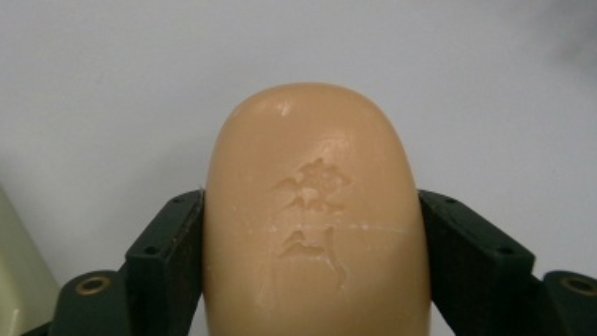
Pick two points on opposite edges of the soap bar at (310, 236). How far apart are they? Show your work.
Real size ≈ 5.3 cm
Endpoints: (205, 236), (424, 236)
Apparent size = 424 - 205 = 219 px
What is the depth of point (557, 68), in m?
0.21
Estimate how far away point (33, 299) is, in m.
0.13
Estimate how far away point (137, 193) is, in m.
0.17
